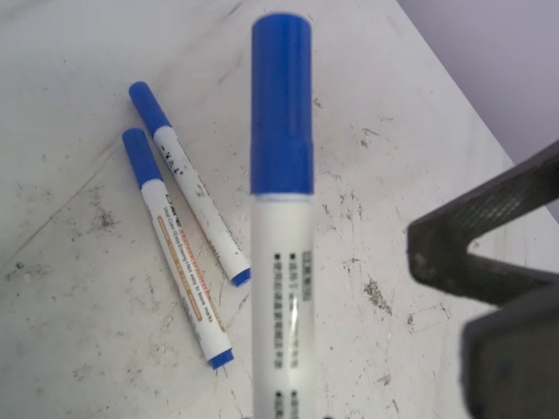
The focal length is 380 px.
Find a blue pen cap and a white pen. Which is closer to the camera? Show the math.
Blue pen cap: pixel (151, 113), depth ~ 23.7 cm
White pen: pixel (189, 281), depth ~ 20.1 cm
Depths: 20.1 < 23.7
Closer: white pen
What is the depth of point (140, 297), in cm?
19.8
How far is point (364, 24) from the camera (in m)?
0.458
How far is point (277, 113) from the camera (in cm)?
7.7
